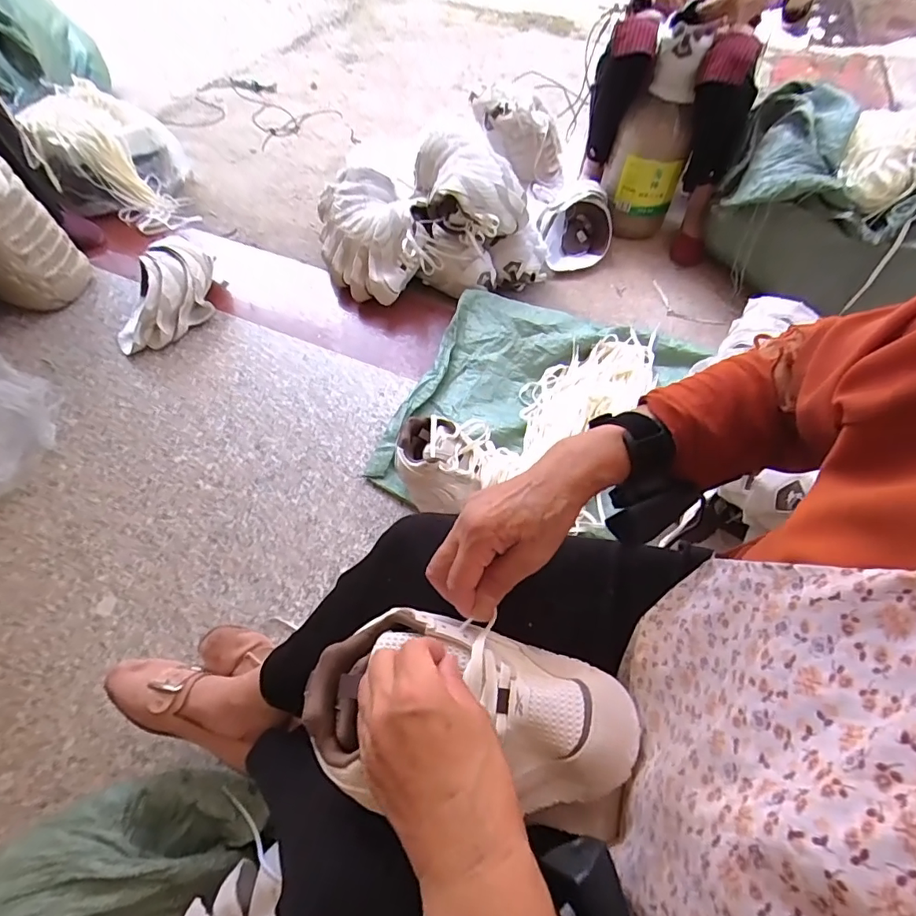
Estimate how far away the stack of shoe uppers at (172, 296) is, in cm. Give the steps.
Edge pixels: (164, 237), (164, 348)
Physical size ≈ 24.2 cm
Size in pixels = 348 − 237 = 111 px
Focal length ≈ 500 px
Distance = focal length × physical size / size in pixels = 500 × 24.2 / 111 = 109.0 cm
